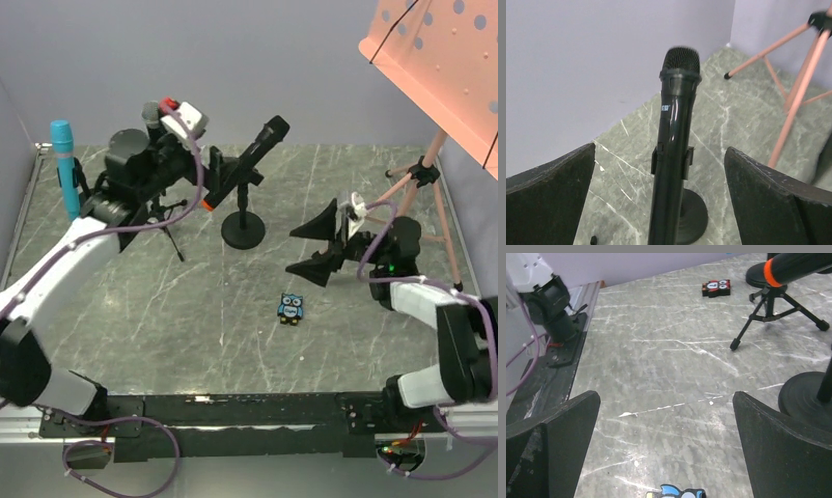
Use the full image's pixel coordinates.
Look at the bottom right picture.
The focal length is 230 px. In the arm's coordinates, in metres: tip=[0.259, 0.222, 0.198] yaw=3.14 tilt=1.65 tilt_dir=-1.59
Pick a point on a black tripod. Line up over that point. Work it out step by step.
Black tripod: at (770, 309)
Going straight down, the gripper lands at: (697, 492)
Error right in the image ~ 0.165 m
Error up in the image ~ 0.293 m
Image right, in the arm's axes = (cos(yaw), sin(yaw)) = (cos(3.14), sin(3.14)) = (-1.000, 0.002)
Image up, in the arm's axes = (-sin(yaw), cos(yaw)) = (-0.002, -1.000)
Move = error right * image right + error up * image up = 0.165 * (-1.000, 0.002) + 0.293 * (-0.002, -1.000) = (-0.166, -0.293) m
New position = tip + move = (0.259, 0.222) + (-0.166, -0.293) = (0.093, -0.071) m
Length of the move = sqrt((-0.166)**2 + (-0.293)**2) = 0.337 m
Already lined up (within 0.02 m)? 0.337 >= 0.02, so no
